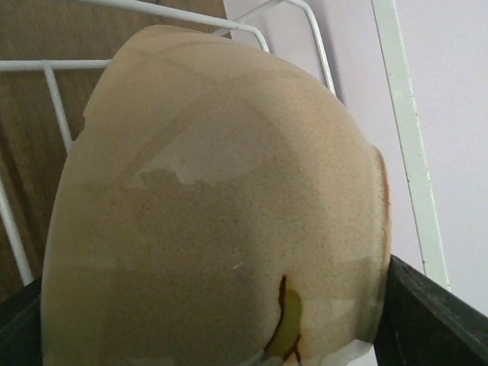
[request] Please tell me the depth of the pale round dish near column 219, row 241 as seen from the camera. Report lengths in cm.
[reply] The camera is 7.0 cm from the pale round dish.
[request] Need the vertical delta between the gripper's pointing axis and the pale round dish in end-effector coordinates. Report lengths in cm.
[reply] Target offset 2.5 cm up.
